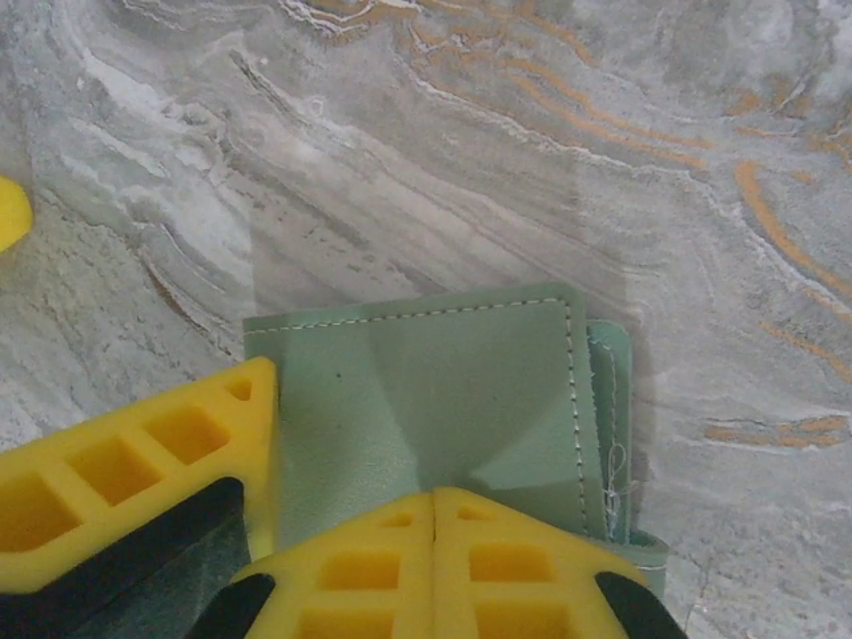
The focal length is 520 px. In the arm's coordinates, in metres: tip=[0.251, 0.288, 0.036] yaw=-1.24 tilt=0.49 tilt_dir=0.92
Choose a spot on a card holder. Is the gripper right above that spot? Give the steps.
Card holder: pixel (438, 386)
Going straight down, the gripper lands at: (460, 477)
Offset right in the image ≈ 0.001 m
Offset up in the image ≈ 0.023 m
Image right, in the arm's axes = (cos(yaw), sin(yaw)) = (cos(-1.24), sin(-1.24)) = (0.325, -0.946)
Image up, in the arm's axes = (-sin(yaw), cos(yaw)) = (0.946, 0.325)
Move = offset right × image right + offset up × image up = 0.001 × (0.325, -0.946) + 0.023 × (0.946, 0.325) = (0.022, 0.007) m
Goal = tip + move = (0.251, 0.288) + (0.022, 0.007) = (0.273, 0.295) m
Length of the move = √(0.022² + 0.007²) = 0.023 m
Lined up (within 0.02 m)? 0.023 ≥ 0.02, so no
